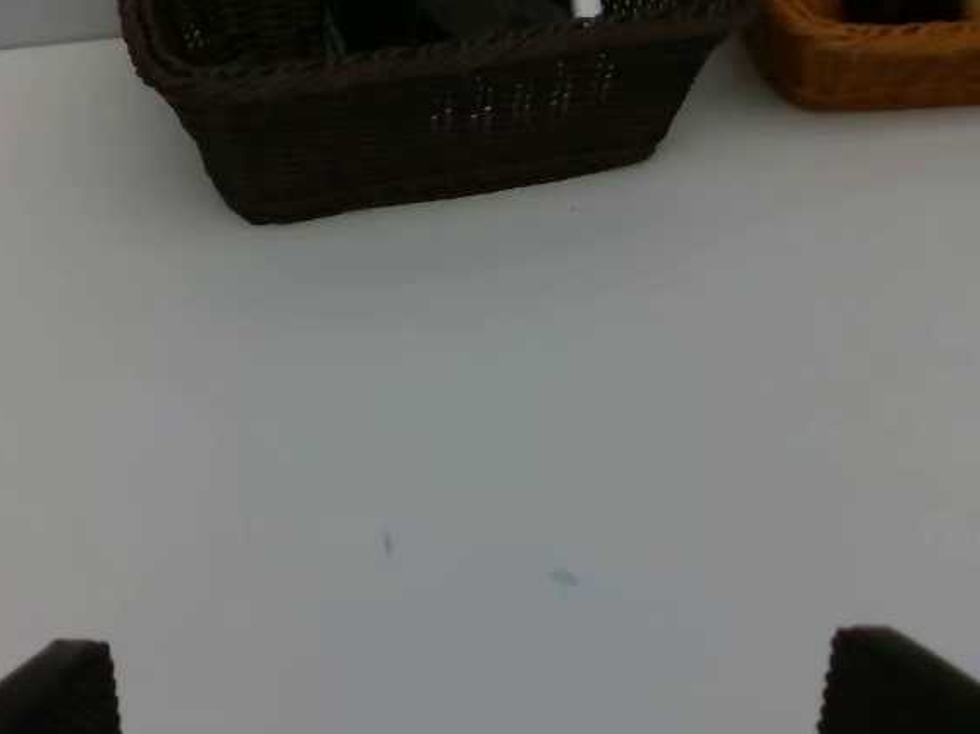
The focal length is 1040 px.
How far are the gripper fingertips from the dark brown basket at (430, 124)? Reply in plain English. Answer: Something like 42.0 centimetres.
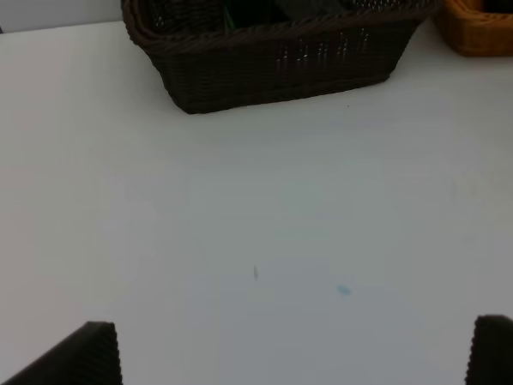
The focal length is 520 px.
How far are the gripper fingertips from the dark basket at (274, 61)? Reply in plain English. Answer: Something like 41.7 centimetres.
